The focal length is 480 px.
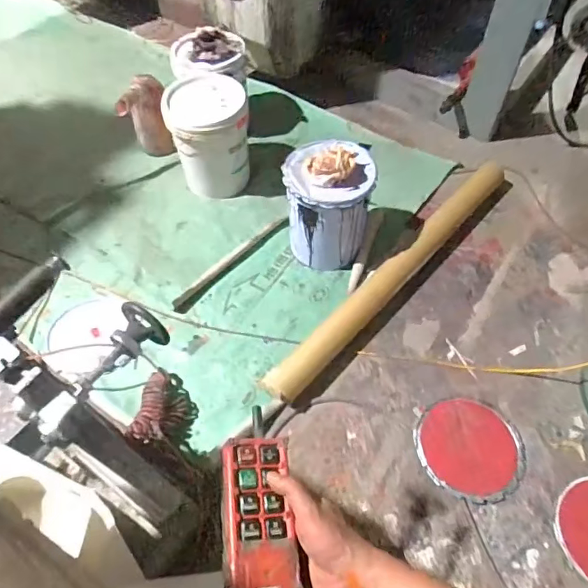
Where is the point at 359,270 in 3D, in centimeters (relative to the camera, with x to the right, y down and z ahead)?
(23.1, -8.2, 170.4)

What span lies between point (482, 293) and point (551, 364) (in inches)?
12.86

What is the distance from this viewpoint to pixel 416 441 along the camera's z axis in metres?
1.440

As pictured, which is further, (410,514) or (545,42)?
(545,42)

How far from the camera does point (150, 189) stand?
2.014 metres

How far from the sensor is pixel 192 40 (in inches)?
77.27

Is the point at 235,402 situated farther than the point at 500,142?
No

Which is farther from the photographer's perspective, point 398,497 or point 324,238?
point 324,238

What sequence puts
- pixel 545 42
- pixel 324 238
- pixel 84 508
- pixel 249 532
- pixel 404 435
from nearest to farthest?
pixel 249 532, pixel 84 508, pixel 404 435, pixel 324 238, pixel 545 42

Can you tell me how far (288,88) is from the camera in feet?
7.315

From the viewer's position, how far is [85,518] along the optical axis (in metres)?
1.274

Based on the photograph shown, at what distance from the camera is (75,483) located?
134.7 cm

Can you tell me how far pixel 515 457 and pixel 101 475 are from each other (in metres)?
1.199

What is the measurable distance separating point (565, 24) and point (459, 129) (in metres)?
0.704

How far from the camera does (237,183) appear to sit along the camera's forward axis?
6.481ft

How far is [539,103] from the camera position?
6.858ft

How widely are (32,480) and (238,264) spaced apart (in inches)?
36.65

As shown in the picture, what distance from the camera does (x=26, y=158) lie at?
7.234 ft

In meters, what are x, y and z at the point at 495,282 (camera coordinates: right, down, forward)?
(0.723, -0.042, 1.726)

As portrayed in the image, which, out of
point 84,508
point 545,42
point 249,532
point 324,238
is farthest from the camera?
point 545,42

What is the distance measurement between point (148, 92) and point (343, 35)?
931mm

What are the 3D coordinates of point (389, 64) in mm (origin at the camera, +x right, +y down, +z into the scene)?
(449, -1079, 2269)

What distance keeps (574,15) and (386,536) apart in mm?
1670
